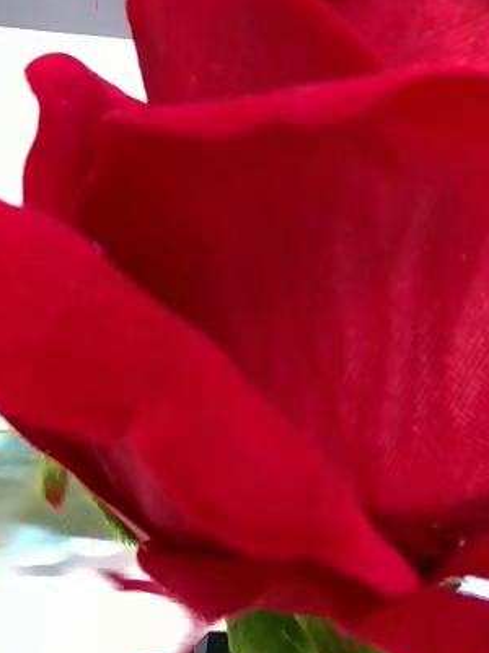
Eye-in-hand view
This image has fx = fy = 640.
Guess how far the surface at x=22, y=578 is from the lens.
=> Roughly 34.9 centimeters.
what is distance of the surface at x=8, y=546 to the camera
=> 35.1 centimeters or so.
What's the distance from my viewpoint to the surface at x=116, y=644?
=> Depth: 36.1 centimeters.
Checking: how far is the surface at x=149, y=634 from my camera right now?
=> It's roughly 37.1 centimeters from the lens.
